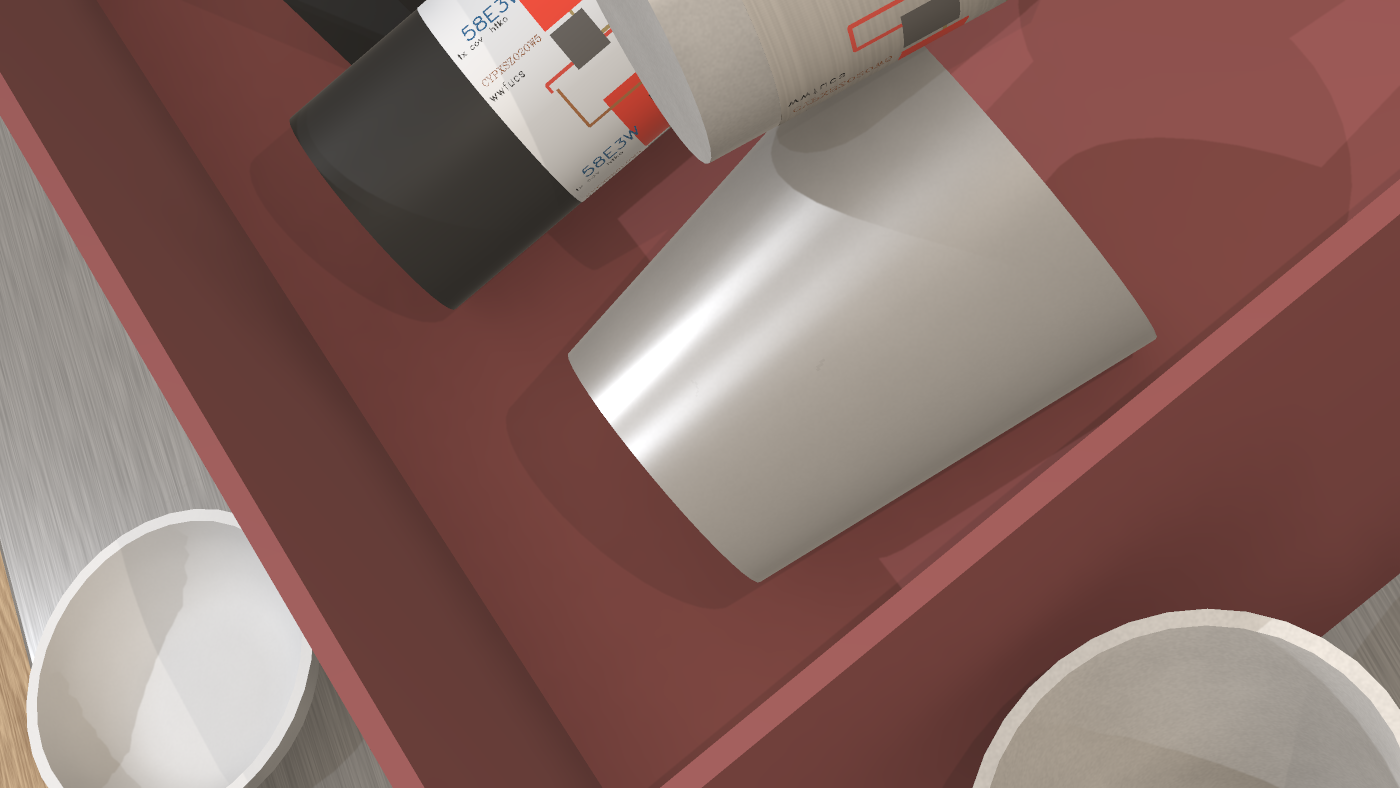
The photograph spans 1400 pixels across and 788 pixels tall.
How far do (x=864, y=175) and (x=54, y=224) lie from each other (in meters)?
0.296

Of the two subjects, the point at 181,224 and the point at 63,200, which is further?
the point at 181,224

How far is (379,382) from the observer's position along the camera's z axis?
658 millimetres

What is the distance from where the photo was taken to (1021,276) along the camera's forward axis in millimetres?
515

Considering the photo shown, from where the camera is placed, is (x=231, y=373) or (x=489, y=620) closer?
(x=231, y=373)

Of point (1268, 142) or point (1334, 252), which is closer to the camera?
point (1334, 252)

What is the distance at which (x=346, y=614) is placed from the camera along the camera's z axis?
1.664 ft

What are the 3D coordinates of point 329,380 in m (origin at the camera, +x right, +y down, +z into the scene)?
(-0.090, -0.003, 0.651)

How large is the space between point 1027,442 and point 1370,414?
0.111m

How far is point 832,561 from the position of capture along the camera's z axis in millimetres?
587

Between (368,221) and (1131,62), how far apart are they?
0.177 metres

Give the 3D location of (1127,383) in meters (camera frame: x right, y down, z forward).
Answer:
(0.092, -0.002, 0.574)

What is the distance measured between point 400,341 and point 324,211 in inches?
1.92

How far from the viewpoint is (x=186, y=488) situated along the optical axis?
67.4cm

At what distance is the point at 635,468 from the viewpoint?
0.617 m

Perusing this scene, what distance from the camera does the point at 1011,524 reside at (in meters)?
0.441

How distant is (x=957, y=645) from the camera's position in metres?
0.458
